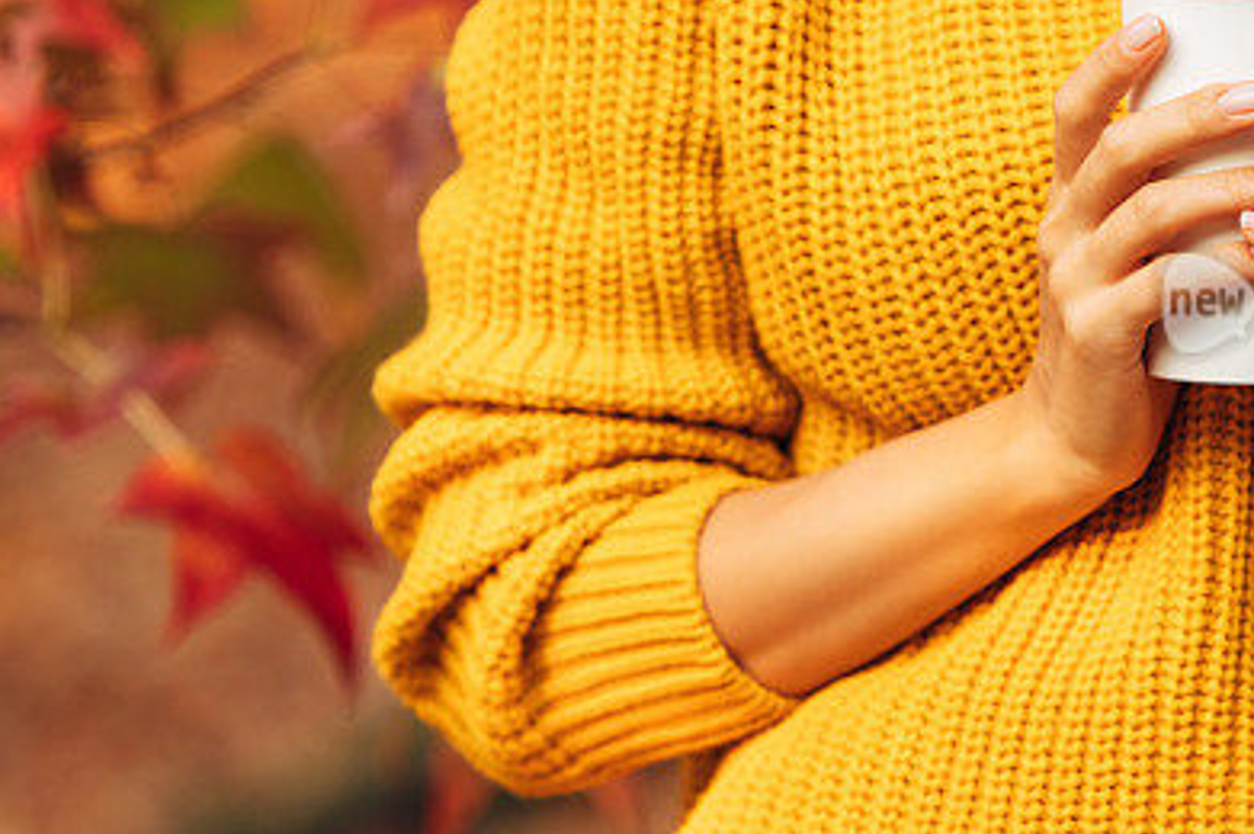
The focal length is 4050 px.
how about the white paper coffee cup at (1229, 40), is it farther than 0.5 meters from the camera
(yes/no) Yes
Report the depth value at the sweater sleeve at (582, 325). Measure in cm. About 149.7 centimeters
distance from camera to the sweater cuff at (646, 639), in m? About 1.488 meters
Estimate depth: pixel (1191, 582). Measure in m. About 1.407 meters
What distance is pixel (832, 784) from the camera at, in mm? About 1440 millimeters
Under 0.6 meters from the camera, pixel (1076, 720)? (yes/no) No
